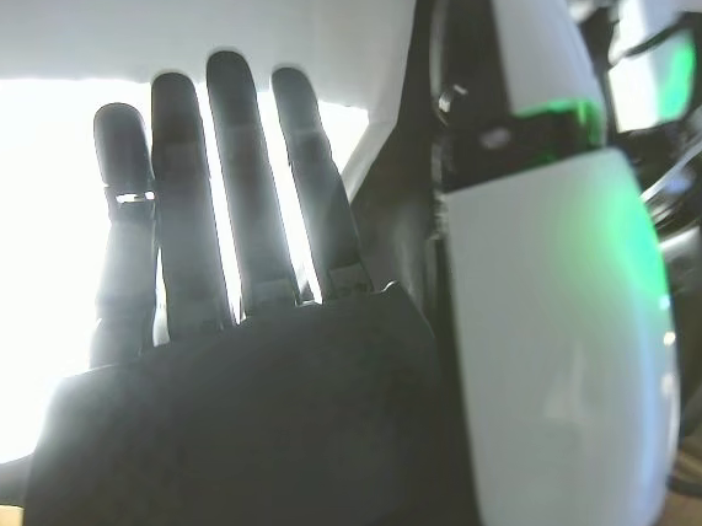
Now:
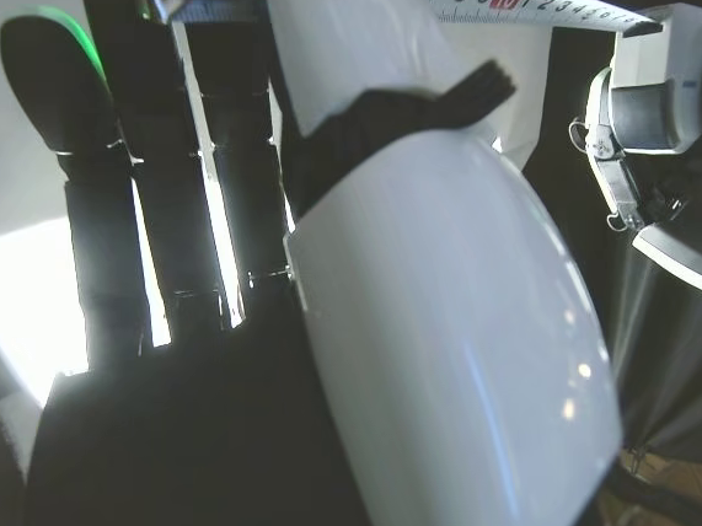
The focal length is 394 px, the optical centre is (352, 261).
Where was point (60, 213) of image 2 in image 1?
[4, 66]
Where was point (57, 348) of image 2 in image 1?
out of view
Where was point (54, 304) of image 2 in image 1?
out of view
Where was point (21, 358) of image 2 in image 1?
out of view
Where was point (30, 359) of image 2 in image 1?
out of view
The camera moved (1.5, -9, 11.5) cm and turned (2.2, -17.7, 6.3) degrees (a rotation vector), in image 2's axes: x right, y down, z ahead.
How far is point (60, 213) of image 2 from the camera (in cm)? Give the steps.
Match in image 1: (4, 66)
Lens distortion: too large to triangulate
Depth by eye ≈ 28.8 cm
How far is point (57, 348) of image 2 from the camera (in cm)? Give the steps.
Match in image 1: out of view, so can't triangulate
Depth by eye ≈ 34.2 cm
